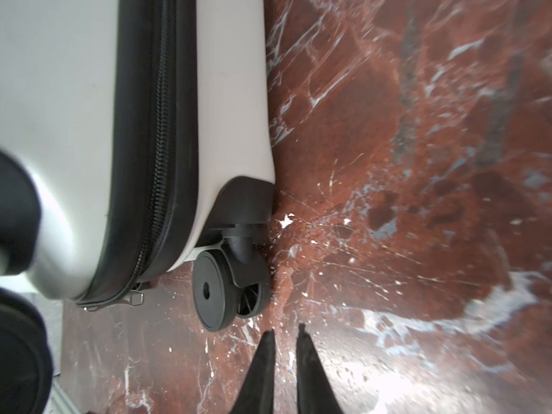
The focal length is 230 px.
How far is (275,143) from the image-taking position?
205mm

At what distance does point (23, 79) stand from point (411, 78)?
189 millimetres

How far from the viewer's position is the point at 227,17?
0.160m

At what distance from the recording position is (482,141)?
0.120m

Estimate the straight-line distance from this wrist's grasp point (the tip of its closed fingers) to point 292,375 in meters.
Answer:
0.113

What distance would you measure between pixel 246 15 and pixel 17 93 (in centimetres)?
14.7

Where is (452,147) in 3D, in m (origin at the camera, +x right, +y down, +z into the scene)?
(0.098, -0.031, 0.127)

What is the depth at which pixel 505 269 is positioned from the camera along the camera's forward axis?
11.1 centimetres

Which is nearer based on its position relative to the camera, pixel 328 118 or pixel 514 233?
pixel 514 233

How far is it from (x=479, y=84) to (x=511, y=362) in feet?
0.430

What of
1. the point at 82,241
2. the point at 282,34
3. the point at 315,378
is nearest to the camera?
the point at 315,378

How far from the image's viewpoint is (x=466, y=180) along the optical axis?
12.3cm

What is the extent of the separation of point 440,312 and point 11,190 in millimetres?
202

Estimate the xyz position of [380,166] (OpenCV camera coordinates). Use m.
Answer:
(0.068, -0.025, 0.150)

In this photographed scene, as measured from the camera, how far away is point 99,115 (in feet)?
0.335

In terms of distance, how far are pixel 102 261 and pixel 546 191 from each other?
7.86 inches

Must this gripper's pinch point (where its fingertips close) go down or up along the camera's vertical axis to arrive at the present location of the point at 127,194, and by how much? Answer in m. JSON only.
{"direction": "up", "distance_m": 0.056}

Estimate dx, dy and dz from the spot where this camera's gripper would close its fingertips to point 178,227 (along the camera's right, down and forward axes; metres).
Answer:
(-0.050, -0.042, 0.024)

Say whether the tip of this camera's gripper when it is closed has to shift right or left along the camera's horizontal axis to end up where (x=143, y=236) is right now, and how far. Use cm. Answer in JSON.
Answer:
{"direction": "left", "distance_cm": 6.3}

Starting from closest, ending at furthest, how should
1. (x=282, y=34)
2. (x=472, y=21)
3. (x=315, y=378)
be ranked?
(x=315, y=378) < (x=472, y=21) < (x=282, y=34)

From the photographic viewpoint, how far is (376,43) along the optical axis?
0.156 meters

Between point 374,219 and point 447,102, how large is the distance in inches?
2.92

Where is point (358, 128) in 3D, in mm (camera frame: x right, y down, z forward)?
(57, -50, 160)

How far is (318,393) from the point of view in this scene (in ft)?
0.204

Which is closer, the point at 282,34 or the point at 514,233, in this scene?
the point at 514,233

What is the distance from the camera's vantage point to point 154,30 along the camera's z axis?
11.8cm
